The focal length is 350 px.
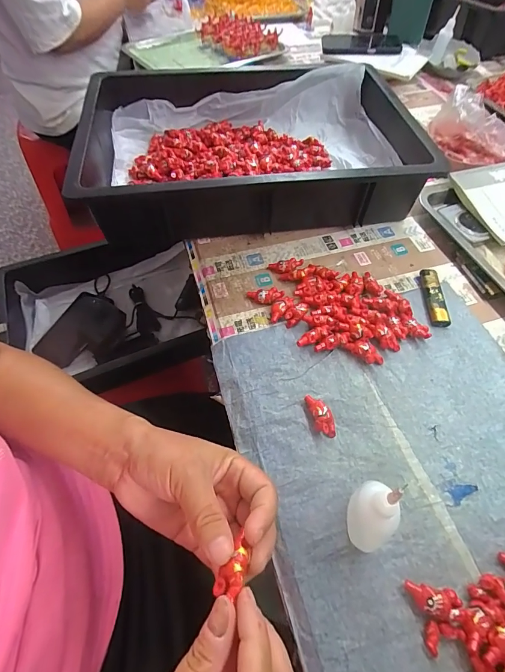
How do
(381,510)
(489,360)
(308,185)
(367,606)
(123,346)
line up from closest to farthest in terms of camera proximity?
(381,510) → (367,606) → (489,360) → (308,185) → (123,346)

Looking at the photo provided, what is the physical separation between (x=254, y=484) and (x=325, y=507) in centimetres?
8.0

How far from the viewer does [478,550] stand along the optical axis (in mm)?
282

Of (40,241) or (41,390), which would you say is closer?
(41,390)

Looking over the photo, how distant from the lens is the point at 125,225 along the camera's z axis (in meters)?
0.458

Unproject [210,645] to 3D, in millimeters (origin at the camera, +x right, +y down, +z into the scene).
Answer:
(-22, 162, 193)

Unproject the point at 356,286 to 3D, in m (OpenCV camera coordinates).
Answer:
(0.123, -0.060, 0.416)

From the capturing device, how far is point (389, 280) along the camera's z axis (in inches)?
17.26

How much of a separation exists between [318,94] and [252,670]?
2.327 ft

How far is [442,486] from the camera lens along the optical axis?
308 mm

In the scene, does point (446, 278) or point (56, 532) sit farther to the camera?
point (446, 278)

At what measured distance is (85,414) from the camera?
0.987ft

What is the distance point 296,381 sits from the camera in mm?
362

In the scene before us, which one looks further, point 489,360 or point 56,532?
point 489,360

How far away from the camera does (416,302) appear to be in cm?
41.1

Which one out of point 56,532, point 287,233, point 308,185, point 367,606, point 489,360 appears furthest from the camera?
point 287,233

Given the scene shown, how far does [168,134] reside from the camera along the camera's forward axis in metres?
0.571

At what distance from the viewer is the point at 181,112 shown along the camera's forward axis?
1.924 ft

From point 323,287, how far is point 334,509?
23.2 centimetres

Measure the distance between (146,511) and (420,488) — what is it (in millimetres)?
226

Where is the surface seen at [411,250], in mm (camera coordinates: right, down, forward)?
(214, -116, 467)

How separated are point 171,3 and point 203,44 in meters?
0.373

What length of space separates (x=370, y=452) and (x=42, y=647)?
0.984 feet
